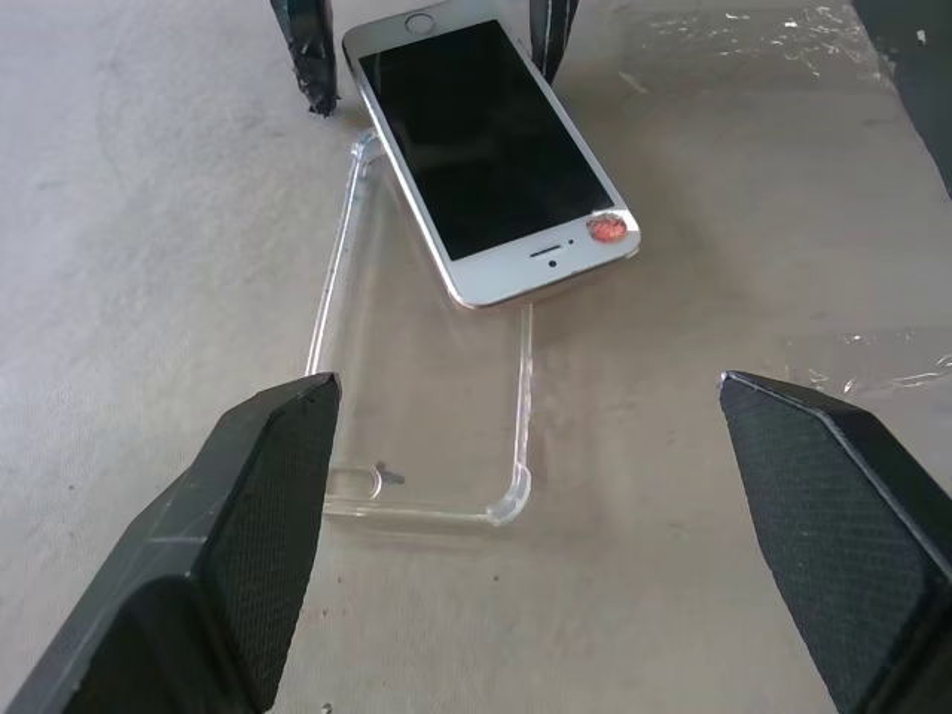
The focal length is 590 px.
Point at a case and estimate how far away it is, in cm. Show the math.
Location: (435, 372)
Endpoints: (316, 327), (532, 329)
Span in pixels = √((532 - 316)² + (329 - 327)²) = 216 px
True span ≈ 6.2 cm
Depth = focal length · true span / span in pixels = 590 · 6.2 / 216 = 16.9 cm
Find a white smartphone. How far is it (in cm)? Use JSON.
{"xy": [516, 207], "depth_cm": 16.6}
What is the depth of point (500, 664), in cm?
12.7
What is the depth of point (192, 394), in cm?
16.2
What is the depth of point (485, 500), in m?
0.144
